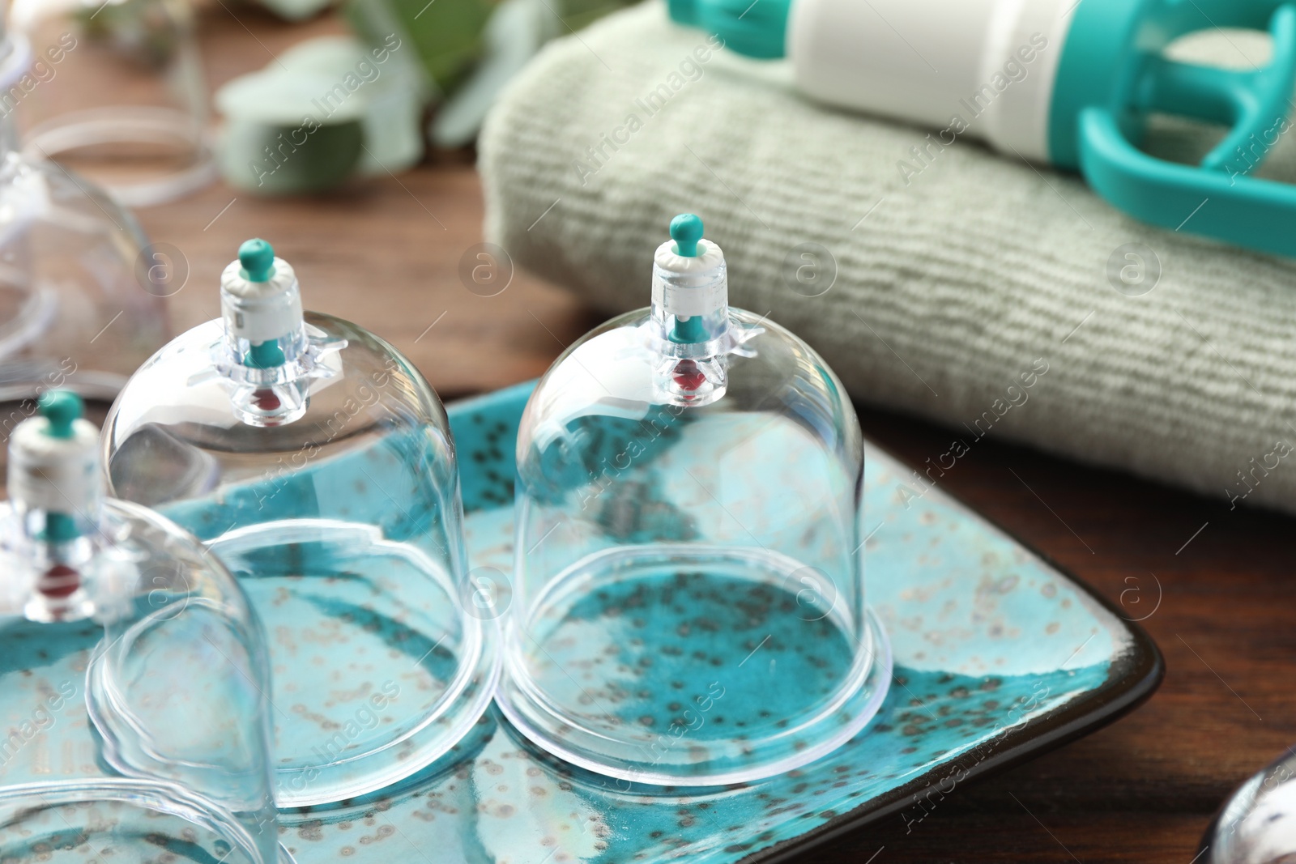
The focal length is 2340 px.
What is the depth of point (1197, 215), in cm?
37.6
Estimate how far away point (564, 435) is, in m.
0.339
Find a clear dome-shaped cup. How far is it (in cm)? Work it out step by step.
Pixel: (317, 525)
Edges: (224, 272), (419, 766)
Span in pixels = √((419 - 224)² + (766 - 272)²) = 531 px
Physical span ≈ 7.6 cm
Depth = focal length · physical span / span in pixels = 2340 · 7.6 / 531 = 33.5 cm
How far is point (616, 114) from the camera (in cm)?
42.2
